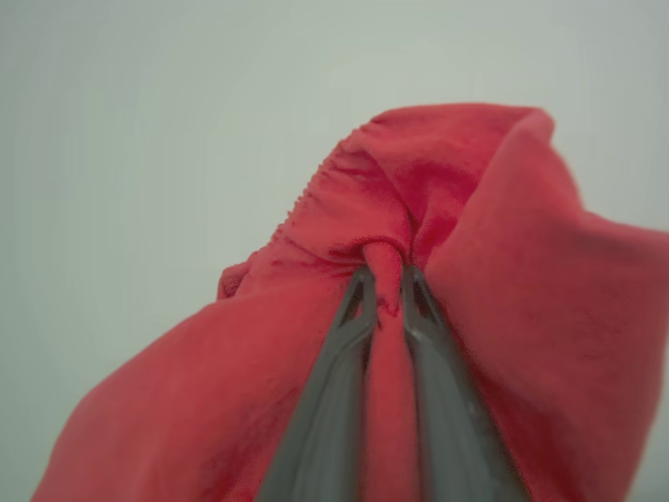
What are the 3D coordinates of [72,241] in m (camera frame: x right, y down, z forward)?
(-0.341, -0.012, 0.467)

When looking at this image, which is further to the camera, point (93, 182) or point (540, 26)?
point (93, 182)

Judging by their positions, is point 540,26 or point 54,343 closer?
point 540,26

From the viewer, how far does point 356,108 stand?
0.41 metres

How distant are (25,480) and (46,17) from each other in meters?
0.65

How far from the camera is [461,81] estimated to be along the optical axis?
1.291 feet

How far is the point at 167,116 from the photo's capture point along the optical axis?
43.5 centimetres

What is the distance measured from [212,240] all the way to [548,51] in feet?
1.58

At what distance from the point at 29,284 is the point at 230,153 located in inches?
12.98

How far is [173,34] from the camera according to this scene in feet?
1.38

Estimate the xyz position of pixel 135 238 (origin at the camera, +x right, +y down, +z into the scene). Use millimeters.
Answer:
(-257, -16, 462)

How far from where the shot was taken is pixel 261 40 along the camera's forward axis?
16.33 inches

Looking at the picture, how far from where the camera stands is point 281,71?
1.371 ft

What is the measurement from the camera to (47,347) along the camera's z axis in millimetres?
490

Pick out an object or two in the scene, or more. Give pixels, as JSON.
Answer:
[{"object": "red garment", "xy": [554, 314]}]

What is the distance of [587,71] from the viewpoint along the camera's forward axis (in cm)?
38.9

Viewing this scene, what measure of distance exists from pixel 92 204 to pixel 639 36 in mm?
737

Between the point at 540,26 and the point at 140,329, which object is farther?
the point at 140,329
